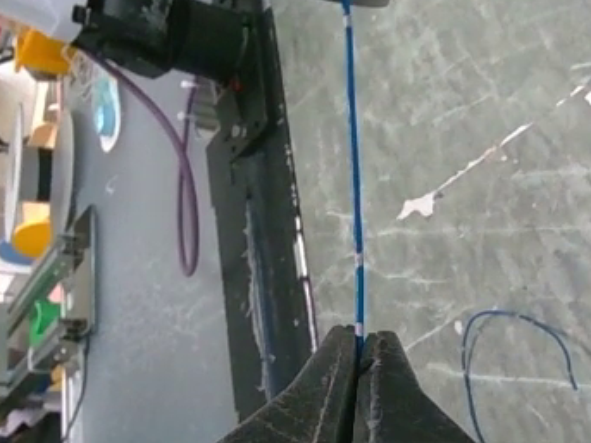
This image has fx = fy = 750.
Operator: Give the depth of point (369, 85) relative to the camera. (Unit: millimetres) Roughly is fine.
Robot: Its depth is about 520 mm.
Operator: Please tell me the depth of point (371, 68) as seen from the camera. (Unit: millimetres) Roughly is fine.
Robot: About 520 mm from the camera.
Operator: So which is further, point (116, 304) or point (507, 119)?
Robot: Farther: point (116, 304)
